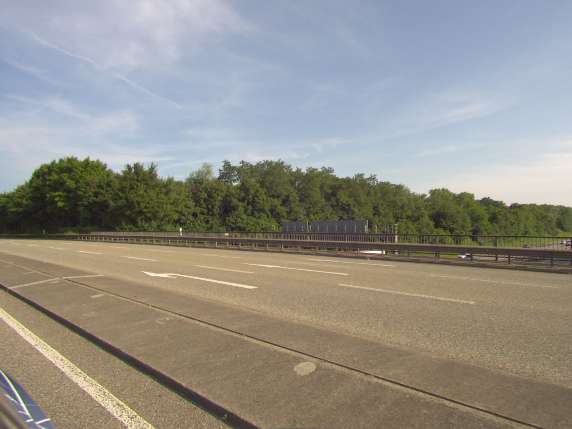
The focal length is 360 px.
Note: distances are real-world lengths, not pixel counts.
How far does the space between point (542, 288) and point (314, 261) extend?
891cm

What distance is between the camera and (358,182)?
76.5 m

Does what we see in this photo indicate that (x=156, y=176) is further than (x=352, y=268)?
Yes

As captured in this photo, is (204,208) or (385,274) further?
(204,208)

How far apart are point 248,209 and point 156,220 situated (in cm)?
1419

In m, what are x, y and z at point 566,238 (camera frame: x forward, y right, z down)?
(12.79, 10.28, 0.85)

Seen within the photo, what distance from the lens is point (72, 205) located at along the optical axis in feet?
177

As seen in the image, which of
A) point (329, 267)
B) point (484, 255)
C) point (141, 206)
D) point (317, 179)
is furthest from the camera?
point (317, 179)

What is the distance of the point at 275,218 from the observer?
61406mm

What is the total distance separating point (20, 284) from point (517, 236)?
16207 millimetres

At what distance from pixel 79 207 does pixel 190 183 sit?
58.5 ft

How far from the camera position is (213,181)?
6550 centimetres

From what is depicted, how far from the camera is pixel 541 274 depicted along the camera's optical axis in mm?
11228

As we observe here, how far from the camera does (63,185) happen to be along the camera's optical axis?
53030 mm

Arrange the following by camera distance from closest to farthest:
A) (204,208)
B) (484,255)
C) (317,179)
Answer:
(484,255)
(204,208)
(317,179)

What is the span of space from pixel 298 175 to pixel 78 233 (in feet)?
123

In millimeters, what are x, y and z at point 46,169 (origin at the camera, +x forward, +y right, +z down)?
(58257, -38333, -6964)

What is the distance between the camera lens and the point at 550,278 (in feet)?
32.9

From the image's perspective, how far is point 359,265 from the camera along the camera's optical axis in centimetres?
1412

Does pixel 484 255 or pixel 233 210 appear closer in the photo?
pixel 484 255

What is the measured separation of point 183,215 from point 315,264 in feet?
124

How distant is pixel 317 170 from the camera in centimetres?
6600

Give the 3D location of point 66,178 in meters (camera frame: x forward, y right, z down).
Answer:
(53.21, -32.07, -5.11)
